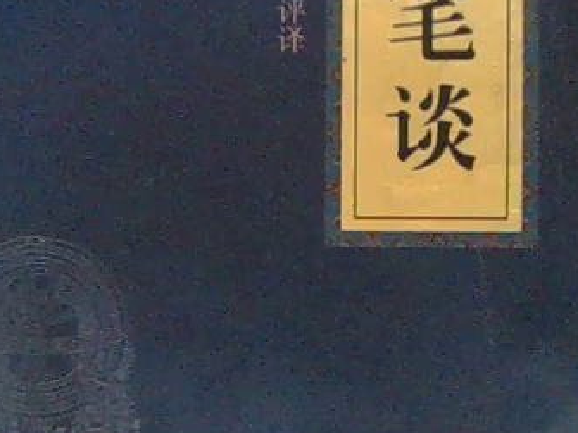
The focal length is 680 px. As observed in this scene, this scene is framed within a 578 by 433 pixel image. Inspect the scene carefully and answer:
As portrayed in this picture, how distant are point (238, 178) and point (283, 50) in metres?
0.023

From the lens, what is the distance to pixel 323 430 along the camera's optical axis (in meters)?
0.115

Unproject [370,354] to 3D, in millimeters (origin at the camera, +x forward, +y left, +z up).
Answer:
(113, -14, -23)

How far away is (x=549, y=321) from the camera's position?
0.363 feet

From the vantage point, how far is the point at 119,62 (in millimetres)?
118

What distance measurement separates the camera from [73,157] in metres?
0.118

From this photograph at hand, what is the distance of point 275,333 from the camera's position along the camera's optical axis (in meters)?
0.116

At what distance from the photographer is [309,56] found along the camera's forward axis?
0.116m

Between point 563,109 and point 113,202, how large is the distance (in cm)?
7.7

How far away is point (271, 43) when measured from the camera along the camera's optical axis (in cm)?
11.7

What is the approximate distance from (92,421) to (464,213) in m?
0.072

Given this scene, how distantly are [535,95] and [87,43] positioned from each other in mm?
76

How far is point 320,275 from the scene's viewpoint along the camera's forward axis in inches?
4.56

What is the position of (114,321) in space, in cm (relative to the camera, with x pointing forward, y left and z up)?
(11.7, 3.0, -1.8)

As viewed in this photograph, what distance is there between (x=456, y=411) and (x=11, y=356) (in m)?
0.076

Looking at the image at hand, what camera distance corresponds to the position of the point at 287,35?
0.117m

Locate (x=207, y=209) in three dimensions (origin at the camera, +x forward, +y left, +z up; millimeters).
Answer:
(117, 14, 1)
